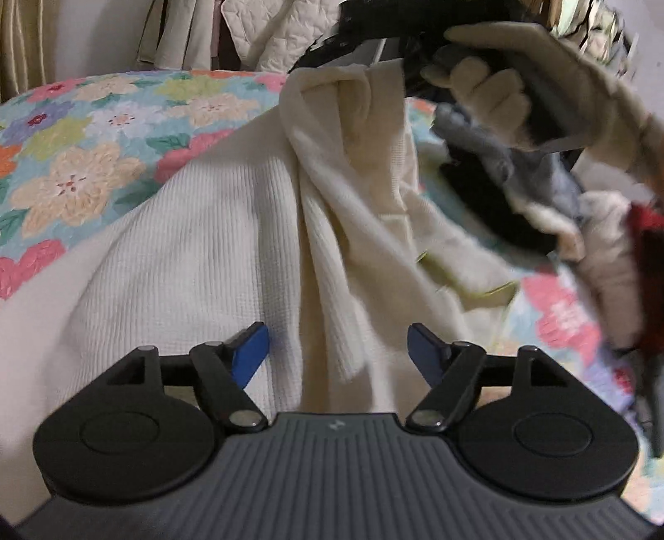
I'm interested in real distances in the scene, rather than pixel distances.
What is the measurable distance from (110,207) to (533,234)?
20.03 inches

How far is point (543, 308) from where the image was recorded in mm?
300

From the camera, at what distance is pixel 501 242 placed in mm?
373

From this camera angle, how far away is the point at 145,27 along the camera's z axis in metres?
0.75

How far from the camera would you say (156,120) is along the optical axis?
38.9 centimetres

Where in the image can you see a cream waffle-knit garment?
(199,233)

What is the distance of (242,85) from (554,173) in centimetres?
58.6

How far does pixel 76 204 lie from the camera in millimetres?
240

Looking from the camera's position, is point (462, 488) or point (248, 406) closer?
point (462, 488)

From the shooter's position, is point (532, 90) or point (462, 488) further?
point (532, 90)

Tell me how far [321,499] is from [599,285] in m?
0.52

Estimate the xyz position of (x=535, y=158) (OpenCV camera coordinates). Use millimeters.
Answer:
(245, -123, 318)

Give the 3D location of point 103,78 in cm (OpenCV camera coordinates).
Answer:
(-54.8, -41.7, 48.2)

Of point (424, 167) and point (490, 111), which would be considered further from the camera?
point (424, 167)

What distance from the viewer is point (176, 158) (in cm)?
32.9

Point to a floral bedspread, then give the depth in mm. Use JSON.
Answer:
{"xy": [83, 137], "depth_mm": 320}

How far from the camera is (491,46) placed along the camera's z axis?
0.14 metres

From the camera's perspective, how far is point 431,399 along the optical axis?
0.07 m
